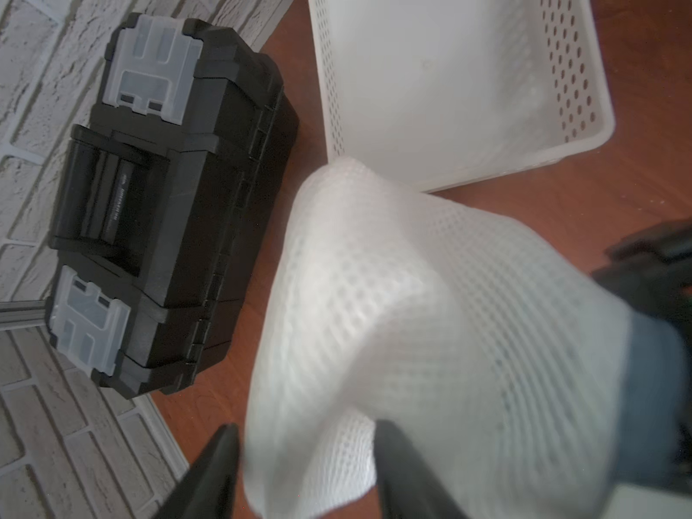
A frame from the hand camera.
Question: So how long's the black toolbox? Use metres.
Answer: About 0.409 metres

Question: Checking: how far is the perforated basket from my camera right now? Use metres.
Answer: About 0.368 metres

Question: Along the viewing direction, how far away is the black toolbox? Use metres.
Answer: About 0.330 metres

